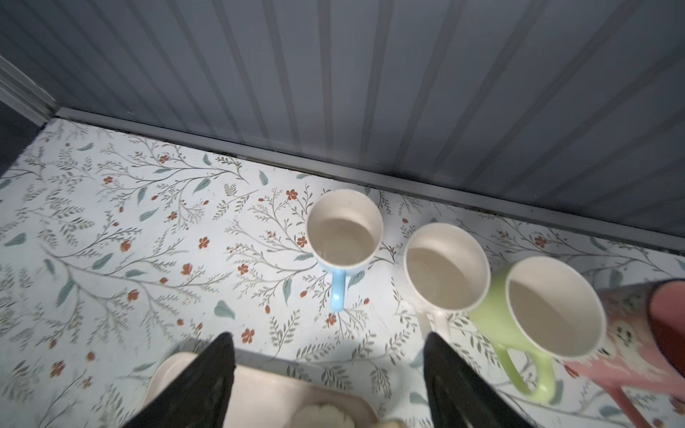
Question: If the gripper ignored the item closer to the image's top edge, which of the teapot at pixel (323, 411) or the green mug at pixel (488, 308) would it pick?
[A] the teapot
[B] the green mug
Answer: A

Question: Which of the green mug at pixel (488, 308) or the teapot at pixel (323, 411) survives longer if the picture is cropped upward from its bottom?
[A] the teapot
[B] the green mug
Answer: B

Question: A list of the two items meant to run from left to right was accidentally written right to left. Which item heads that mistaken list, the green mug at pixel (488, 308) or the teapot at pixel (323, 411)?
[A] the teapot
[B] the green mug
Answer: B

